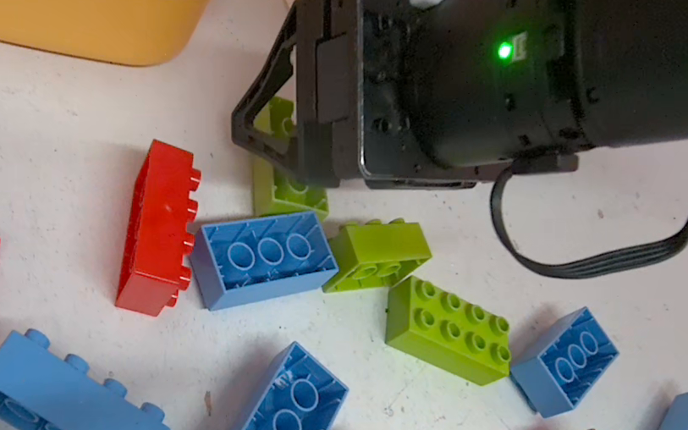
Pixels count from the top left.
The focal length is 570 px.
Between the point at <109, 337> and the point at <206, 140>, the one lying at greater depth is the point at <206, 140>.
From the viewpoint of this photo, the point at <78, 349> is 0.209 metres away.
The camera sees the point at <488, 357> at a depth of 0.312 metres.
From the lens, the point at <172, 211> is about 0.230 metres away.
